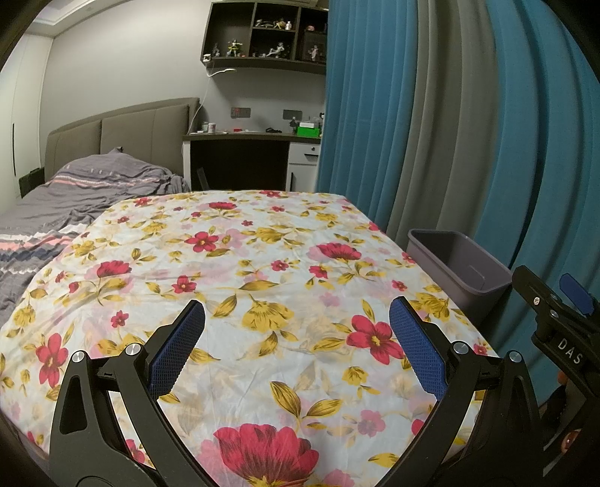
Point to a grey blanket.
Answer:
(83,191)

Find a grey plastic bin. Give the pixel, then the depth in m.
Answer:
(459, 262), 0.519 m

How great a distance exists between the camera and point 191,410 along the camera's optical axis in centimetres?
15.2

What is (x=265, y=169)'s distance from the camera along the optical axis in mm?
1612

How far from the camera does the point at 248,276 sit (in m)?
0.351

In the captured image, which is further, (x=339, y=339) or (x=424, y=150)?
(x=424, y=150)

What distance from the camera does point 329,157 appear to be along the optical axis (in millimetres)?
1336

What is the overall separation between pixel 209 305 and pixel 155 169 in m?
1.514

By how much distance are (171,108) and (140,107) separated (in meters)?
0.375

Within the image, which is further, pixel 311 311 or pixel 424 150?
pixel 424 150

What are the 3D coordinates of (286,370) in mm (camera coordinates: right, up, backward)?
(-12, -140, -213)

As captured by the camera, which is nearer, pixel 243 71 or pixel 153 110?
pixel 153 110

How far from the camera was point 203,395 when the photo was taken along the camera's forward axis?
17.0 centimetres

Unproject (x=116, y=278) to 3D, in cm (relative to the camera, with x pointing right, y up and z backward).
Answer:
(-30.3, -6.6, -29.0)

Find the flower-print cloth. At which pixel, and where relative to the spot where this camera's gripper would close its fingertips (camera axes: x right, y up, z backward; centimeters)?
(244, 270), offset (-8.6, -1.7, -23.4)

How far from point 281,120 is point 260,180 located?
676mm

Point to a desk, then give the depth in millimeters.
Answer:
(248, 154), 1586 millimeters

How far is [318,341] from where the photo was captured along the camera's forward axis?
0.835 feet

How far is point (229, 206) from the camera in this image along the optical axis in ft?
2.017

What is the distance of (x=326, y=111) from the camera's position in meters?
1.327

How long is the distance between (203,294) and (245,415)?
185 mm
